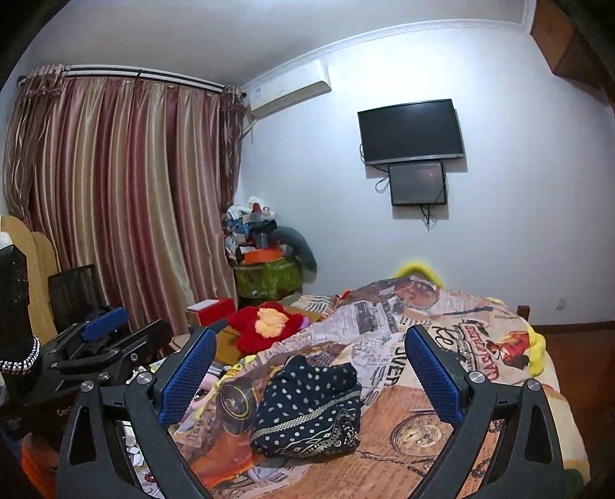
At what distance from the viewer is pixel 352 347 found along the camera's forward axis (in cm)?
65.3

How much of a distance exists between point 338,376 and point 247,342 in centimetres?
40.7

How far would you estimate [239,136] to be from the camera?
2.12 meters

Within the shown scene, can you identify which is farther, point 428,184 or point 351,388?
point 428,184

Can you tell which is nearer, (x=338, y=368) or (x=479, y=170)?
(x=338, y=368)

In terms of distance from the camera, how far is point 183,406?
0.07 metres

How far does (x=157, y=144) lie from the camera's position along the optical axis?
1.45m

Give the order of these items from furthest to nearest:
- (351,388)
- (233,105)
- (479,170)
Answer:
1. (233,105)
2. (479,170)
3. (351,388)

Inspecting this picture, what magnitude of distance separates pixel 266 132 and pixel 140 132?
3.941 feet

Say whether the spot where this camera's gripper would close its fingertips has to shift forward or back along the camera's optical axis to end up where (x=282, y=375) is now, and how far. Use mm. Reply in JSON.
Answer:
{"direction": "forward", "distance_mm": 325}

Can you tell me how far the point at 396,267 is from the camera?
1.68 meters

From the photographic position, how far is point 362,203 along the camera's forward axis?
172.4 cm

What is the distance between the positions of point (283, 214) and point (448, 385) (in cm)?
211.6

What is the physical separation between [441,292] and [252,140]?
219.7 cm

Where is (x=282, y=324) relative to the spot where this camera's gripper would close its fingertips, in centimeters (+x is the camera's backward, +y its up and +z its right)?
(-71.3, -20.4, -10.2)

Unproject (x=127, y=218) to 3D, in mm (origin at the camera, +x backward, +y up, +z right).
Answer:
(-1292, 288, -1287)

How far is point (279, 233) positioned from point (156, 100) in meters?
1.65

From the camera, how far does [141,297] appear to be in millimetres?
1337

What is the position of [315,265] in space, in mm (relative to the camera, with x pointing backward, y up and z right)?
(-2027, -56, 47)

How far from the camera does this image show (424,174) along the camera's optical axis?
1.36 metres

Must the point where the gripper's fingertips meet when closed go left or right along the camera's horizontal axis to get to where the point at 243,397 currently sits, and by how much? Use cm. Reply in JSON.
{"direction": "left", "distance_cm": 15.2}

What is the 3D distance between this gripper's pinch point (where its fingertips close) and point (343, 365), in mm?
391

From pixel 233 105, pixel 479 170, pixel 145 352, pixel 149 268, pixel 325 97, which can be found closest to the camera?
pixel 145 352

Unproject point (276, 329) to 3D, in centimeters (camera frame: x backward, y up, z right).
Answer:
(-81.3, -25.0, -12.0)

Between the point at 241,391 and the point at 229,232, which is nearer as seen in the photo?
the point at 241,391

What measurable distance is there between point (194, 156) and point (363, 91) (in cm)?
151.0

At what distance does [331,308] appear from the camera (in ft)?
4.04
